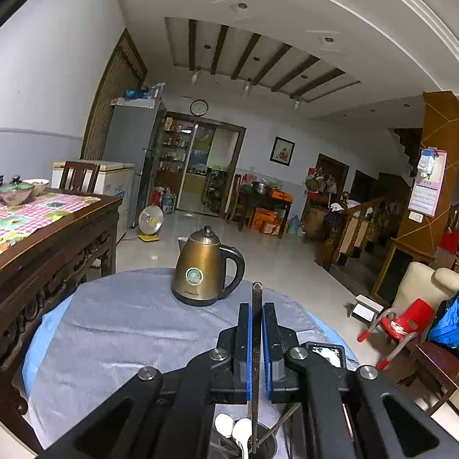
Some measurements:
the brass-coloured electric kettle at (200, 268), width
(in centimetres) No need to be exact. Somewhere near 21 centimetres.
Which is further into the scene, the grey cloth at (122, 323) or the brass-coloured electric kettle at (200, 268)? The brass-coloured electric kettle is farther.
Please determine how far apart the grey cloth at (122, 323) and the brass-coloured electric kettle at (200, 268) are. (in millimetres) Estimated: 273 millimetres.
